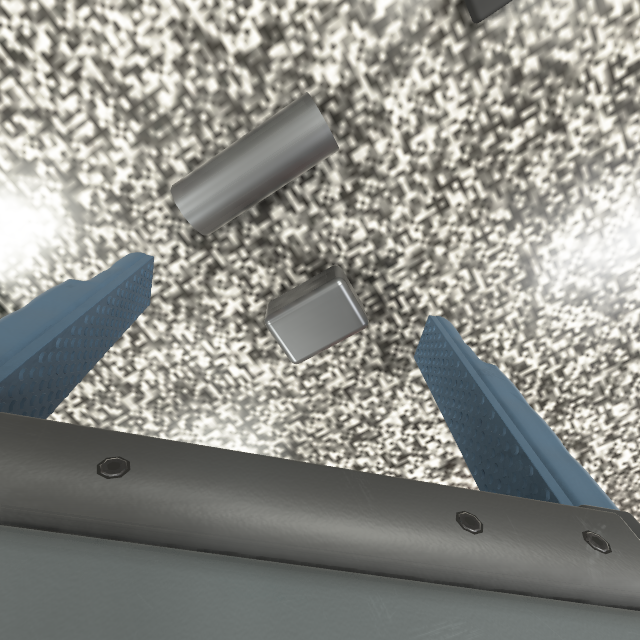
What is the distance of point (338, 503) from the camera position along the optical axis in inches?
2.81

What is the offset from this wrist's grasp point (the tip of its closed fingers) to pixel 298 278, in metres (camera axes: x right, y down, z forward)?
(0.002, -0.016, 0.017)

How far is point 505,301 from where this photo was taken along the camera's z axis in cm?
23.4

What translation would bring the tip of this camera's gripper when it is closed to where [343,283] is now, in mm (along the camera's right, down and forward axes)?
(24, -12, -7)

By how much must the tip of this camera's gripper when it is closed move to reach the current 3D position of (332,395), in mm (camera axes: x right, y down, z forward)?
(21, 49, 46)

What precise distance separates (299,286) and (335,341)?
0.033 meters

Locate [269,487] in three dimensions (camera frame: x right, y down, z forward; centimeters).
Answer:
(-0.8, 2.7, 7.1)

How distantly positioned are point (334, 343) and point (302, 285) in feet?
0.109

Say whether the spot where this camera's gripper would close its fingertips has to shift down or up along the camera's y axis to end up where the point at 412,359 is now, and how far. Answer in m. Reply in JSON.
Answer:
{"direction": "down", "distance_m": 0.027}

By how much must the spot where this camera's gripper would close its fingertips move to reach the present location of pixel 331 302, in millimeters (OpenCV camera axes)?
(19, -3, -5)

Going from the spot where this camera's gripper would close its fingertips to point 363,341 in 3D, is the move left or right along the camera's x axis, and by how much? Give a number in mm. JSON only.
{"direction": "right", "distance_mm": 37}

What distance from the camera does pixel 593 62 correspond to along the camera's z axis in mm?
191

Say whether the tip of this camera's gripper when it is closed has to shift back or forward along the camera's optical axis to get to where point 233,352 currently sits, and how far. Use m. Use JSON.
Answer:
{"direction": "forward", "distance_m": 0.032}

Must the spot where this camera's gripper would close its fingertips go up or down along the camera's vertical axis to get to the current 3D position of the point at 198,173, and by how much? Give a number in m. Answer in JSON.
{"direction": "up", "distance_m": 0.056}

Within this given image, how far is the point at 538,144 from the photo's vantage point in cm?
20.4

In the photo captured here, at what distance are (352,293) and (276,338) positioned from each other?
4.2 centimetres

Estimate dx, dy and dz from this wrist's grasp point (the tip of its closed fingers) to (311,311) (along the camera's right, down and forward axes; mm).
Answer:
(9, 1, -3)

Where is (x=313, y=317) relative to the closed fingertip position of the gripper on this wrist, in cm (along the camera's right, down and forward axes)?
(1.0, 0.4, -0.2)

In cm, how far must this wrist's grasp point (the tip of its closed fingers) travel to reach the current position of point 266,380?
5.9

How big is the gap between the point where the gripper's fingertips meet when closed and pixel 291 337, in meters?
0.013
